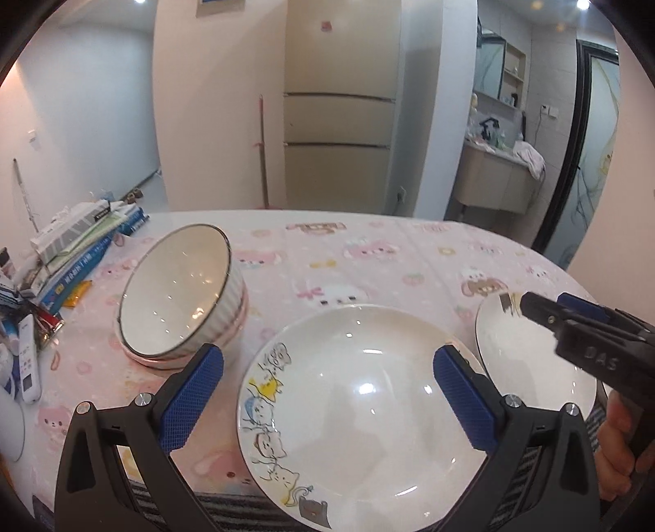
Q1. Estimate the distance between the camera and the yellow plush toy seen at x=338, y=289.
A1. no yellow plush toy in view

Q2. Which is the more faraway one, the spot at x=260, y=396 or the spot at x=362, y=138?
A2. the spot at x=362, y=138

Q3. Using depth, how far is the spot at x=206, y=379 from the fridge seen at x=340, y=102?
A3. around 46.5 inches

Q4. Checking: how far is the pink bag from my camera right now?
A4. no pink bag in this image

Q5. Can the camera see the pink cartoon tablecloth right now? Reply YES or NO.
A5. YES

Q6. camera to the spot at x=346, y=412 distance pls
A6. around 7.2 inches

